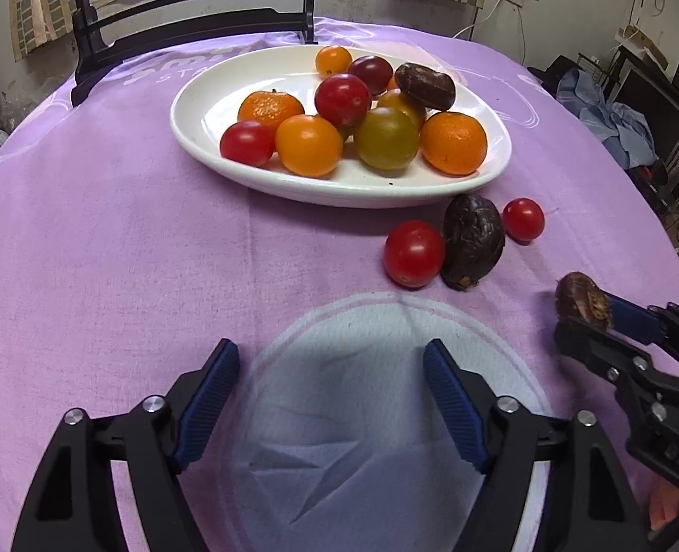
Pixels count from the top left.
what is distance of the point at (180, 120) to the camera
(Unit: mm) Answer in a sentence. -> It's about 155 millimetres away.
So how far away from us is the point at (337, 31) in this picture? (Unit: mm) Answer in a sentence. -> I'd say 371 millimetres.
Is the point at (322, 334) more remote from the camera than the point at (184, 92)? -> no
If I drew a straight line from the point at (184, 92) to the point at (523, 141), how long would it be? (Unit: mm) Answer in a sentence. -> I'd say 313 millimetres.
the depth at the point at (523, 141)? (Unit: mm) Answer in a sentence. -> I'd estimate 242 millimetres.
